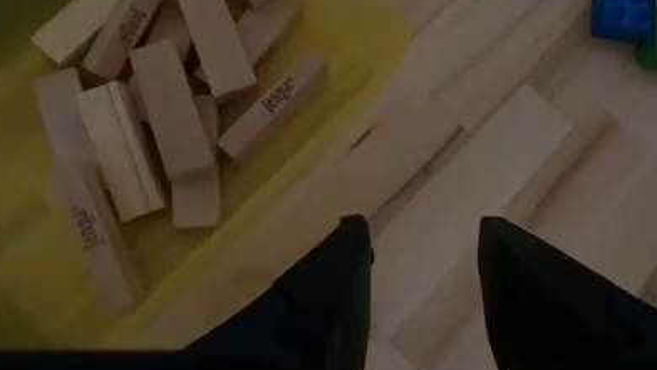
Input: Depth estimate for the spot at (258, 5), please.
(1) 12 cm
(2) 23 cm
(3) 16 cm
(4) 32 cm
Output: (4) 32 cm
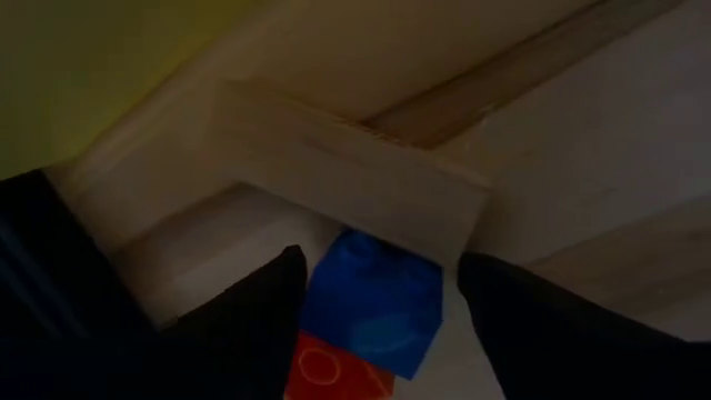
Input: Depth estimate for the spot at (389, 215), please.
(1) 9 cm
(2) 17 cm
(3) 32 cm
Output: (1) 9 cm
